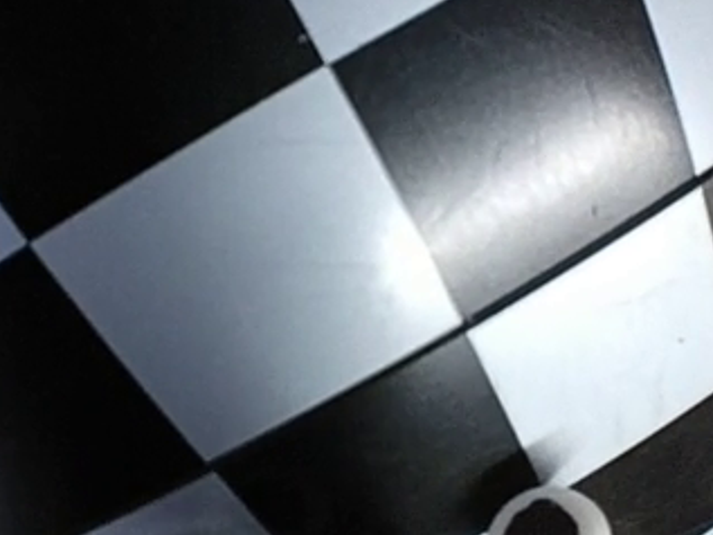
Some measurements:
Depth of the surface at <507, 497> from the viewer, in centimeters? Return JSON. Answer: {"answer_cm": 9.6}
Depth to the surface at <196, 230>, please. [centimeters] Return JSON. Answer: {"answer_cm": 7.0}
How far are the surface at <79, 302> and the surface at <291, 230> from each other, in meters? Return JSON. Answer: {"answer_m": 0.021}
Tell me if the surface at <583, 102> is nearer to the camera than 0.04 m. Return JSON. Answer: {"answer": false}
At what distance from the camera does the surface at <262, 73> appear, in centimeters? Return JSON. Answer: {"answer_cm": 6.5}
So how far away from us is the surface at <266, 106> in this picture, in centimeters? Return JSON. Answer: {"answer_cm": 6.6}
